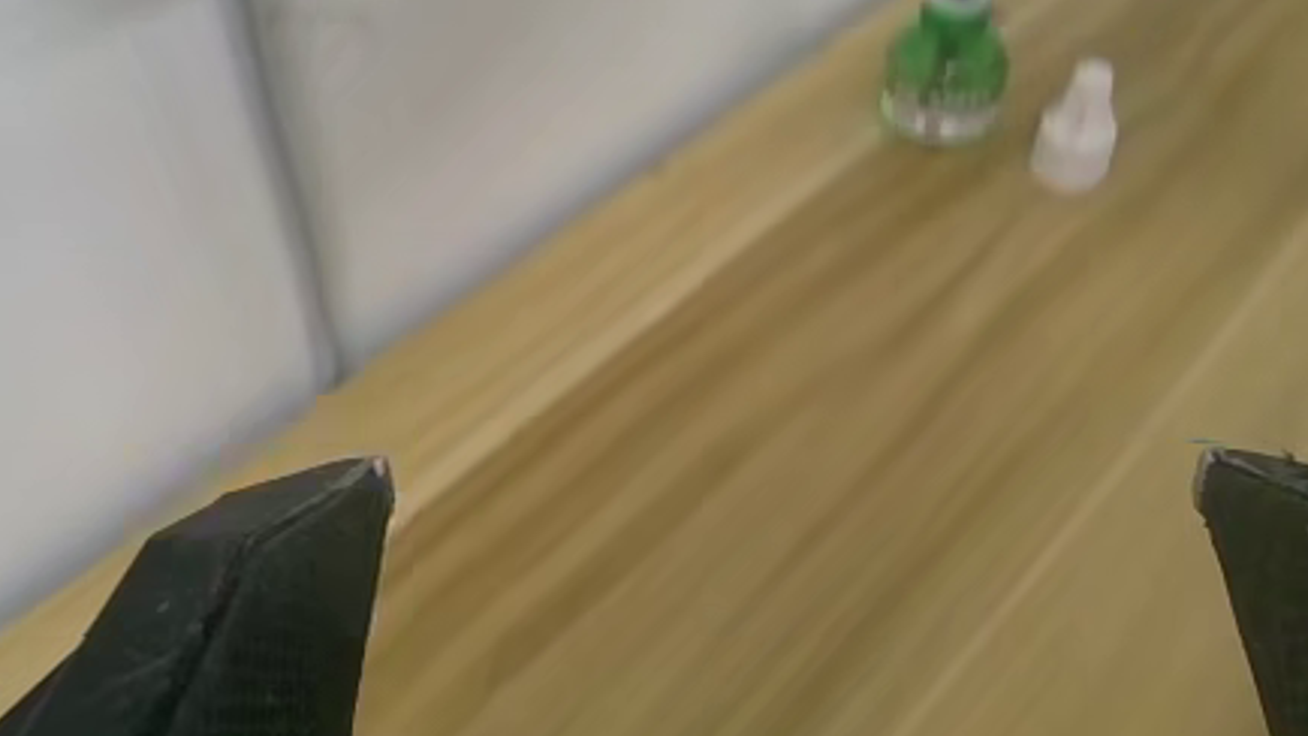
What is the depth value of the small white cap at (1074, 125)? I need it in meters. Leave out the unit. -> 0.406
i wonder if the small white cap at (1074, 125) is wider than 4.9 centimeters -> no
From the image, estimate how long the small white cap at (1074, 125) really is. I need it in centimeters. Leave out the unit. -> 4.8
